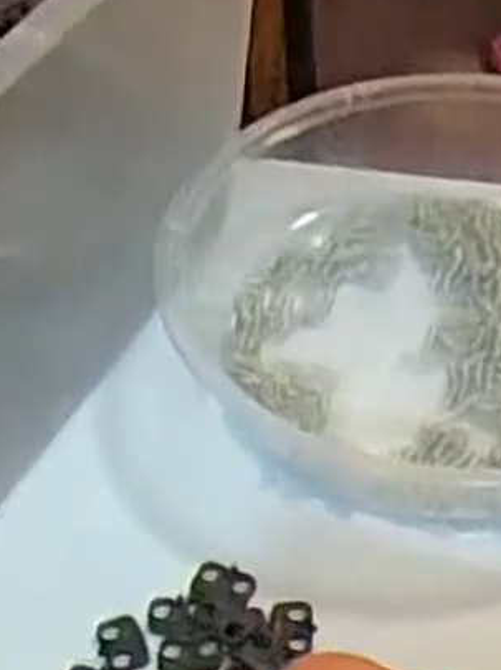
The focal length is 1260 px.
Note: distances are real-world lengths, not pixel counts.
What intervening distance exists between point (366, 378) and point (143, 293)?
7.8cm

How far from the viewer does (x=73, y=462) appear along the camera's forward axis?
0.395m

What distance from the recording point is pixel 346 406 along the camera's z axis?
1.332 feet

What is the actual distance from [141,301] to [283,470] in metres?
0.074

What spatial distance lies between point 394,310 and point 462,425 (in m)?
0.058

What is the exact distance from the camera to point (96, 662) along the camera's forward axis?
34.6 centimetres

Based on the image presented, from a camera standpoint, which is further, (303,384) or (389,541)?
(303,384)

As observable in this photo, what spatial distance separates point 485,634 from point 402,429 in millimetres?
78

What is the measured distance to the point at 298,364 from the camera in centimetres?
41.9

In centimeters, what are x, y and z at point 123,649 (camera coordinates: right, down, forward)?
(-3.6, 8.8, 34.8)

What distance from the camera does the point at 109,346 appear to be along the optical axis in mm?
412

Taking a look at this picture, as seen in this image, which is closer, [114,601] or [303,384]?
[114,601]

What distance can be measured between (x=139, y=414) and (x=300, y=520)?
64 mm

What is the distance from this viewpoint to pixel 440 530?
36.9 cm

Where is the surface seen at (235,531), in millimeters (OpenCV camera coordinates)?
(-5, 59, 375)

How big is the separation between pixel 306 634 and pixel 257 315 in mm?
126

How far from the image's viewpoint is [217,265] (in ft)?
1.444

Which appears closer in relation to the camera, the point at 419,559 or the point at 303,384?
the point at 419,559

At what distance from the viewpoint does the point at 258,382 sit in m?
0.410

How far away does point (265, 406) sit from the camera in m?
0.402

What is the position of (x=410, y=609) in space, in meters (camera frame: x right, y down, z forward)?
(0.046, 0.078, 0.350)
